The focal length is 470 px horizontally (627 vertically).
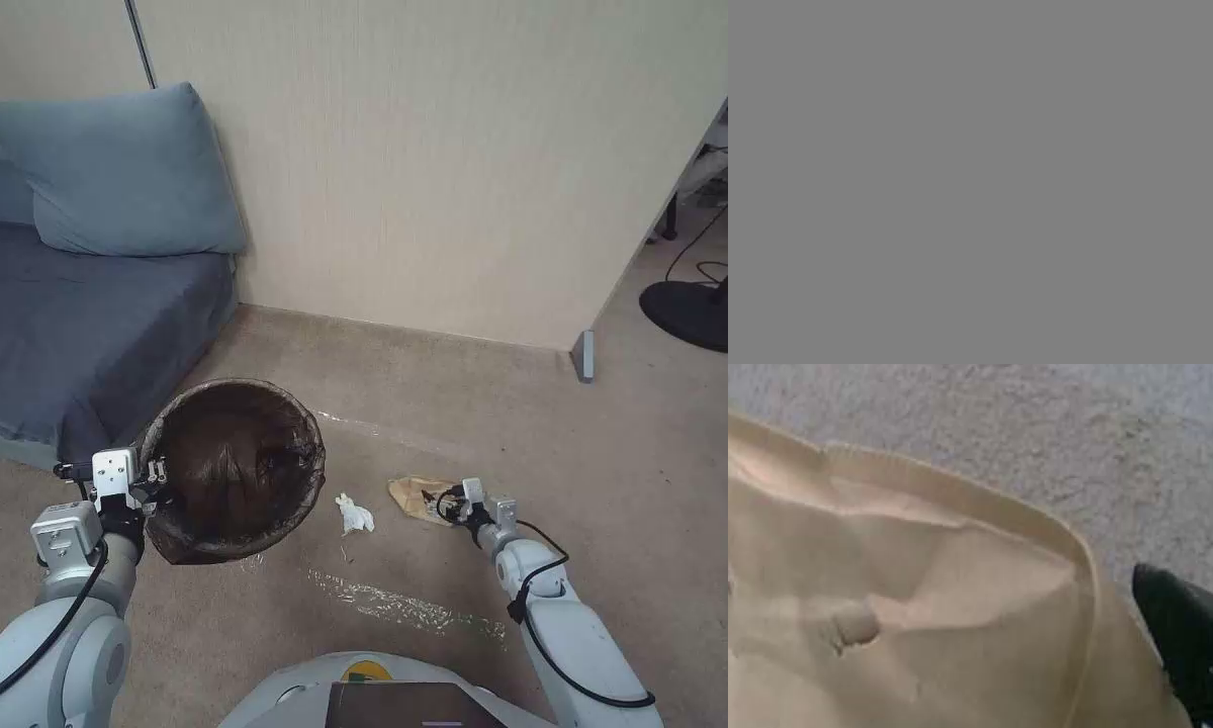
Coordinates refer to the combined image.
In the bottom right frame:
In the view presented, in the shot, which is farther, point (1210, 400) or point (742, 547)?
point (1210, 400)

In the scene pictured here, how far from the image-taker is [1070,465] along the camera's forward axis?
0.22 metres

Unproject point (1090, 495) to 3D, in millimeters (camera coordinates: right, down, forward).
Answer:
(51, -16, 217)

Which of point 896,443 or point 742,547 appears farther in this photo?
point 896,443

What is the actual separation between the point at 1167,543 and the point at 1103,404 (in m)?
0.06

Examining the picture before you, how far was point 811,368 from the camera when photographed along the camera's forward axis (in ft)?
0.80

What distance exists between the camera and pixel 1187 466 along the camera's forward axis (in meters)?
0.22

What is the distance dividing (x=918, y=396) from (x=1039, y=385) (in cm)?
5.8

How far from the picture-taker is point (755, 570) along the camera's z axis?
14.8 cm

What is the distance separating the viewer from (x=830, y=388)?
24.0 cm

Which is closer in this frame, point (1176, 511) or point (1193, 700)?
point (1193, 700)

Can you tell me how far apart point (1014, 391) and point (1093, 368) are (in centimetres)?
3.9

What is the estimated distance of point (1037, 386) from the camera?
0.24 metres

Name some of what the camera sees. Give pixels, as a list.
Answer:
- flat tan crumpled paper bag (895, 651)

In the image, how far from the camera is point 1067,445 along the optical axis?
0.744 feet

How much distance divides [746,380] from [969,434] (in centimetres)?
12.3

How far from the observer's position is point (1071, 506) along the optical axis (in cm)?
21.4

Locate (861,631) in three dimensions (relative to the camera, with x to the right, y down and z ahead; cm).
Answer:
(-3.4, 2.1, 14.6)
